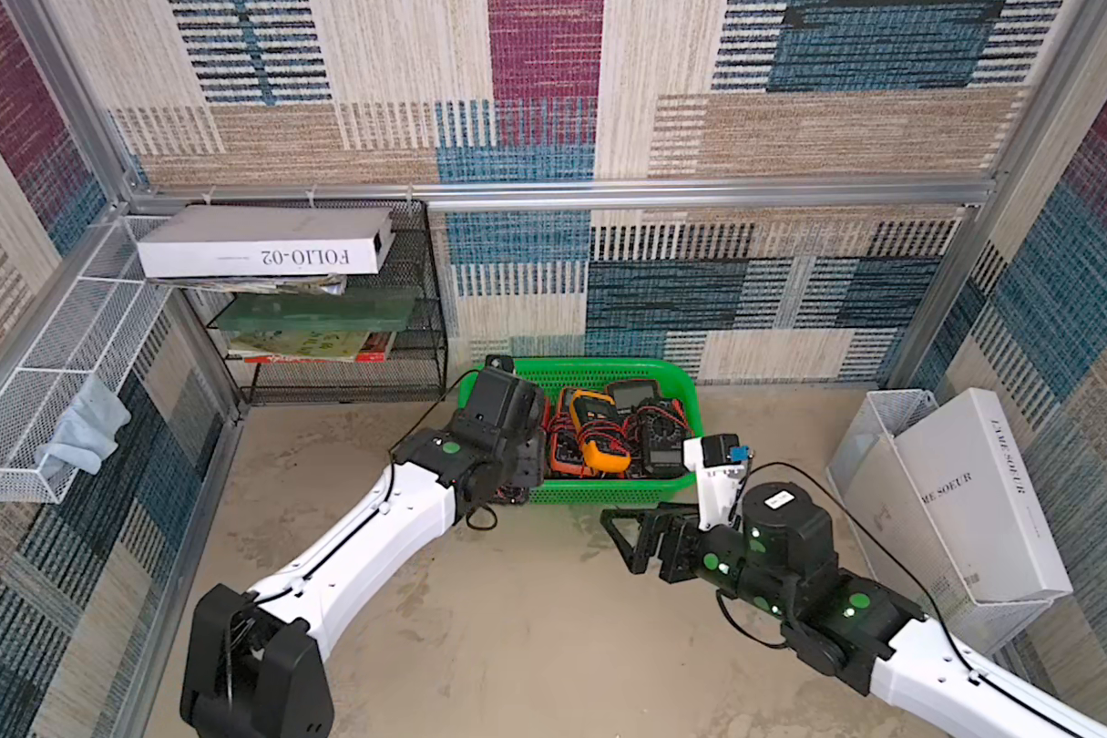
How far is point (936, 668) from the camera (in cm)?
51.1
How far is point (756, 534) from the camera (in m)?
0.573
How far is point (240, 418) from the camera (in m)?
1.244
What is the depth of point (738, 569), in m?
0.631
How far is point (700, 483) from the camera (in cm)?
67.2
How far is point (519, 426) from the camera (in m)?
0.690
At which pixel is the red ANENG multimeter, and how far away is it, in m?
(626, 394), 1.092 m
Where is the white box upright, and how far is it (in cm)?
(968, 473), 85.1 cm
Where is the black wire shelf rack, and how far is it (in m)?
(422, 360), 1.030 m
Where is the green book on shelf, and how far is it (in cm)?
(303, 324), 94.8 cm
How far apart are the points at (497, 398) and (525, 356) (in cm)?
57.0
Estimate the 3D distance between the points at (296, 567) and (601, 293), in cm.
75.9
